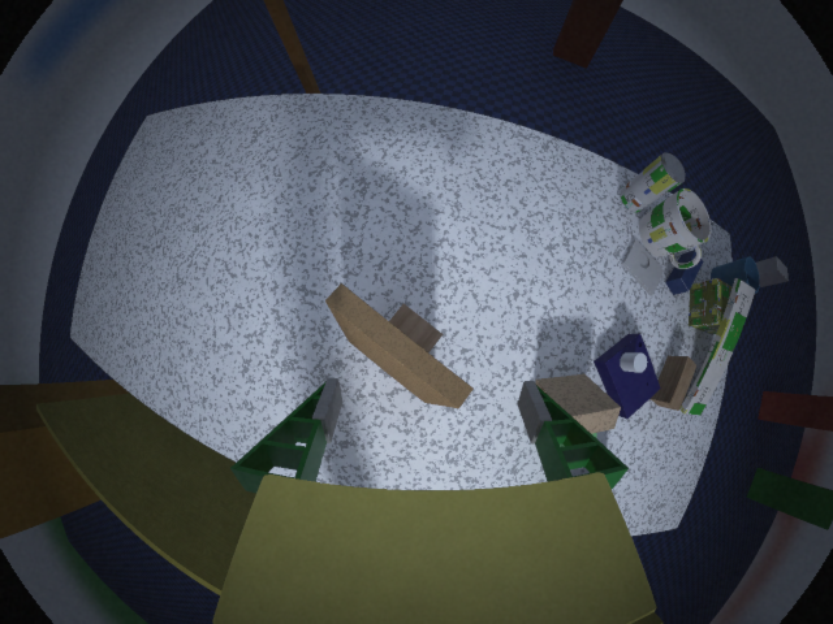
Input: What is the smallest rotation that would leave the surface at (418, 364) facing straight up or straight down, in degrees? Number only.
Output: 12
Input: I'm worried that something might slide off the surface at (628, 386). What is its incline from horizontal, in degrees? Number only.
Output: 0
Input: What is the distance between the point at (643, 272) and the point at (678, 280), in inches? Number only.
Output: 2.8
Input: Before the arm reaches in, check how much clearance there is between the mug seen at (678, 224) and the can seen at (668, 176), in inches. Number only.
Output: 0.3
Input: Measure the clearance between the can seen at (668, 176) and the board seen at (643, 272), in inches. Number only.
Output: 2.2
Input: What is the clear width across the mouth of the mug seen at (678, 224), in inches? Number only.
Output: 3.3
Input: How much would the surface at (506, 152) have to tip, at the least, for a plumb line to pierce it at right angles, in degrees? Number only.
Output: 0
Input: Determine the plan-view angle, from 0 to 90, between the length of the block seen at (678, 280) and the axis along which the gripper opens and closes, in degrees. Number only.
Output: 43
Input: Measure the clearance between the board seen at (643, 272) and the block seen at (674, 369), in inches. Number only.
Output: 4.4
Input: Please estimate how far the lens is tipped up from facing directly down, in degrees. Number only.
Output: 6
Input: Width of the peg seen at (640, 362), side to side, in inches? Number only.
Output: 1.1
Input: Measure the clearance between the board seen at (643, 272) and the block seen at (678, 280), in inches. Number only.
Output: 0.7
